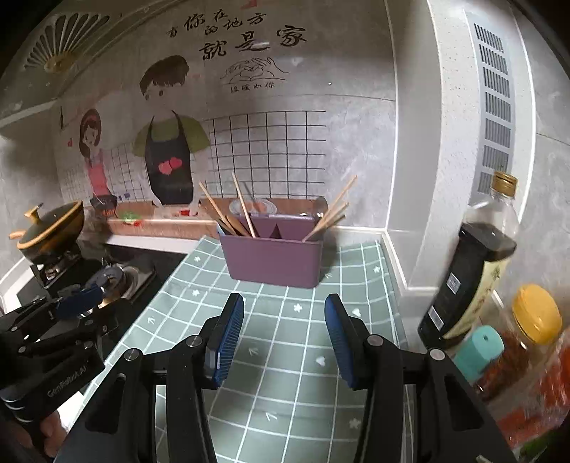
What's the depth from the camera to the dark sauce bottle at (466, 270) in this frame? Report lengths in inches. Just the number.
7.3
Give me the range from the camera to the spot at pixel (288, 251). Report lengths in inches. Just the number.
14.3
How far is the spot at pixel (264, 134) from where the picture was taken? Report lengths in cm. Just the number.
41.4
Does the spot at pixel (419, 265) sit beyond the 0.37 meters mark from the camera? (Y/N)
N
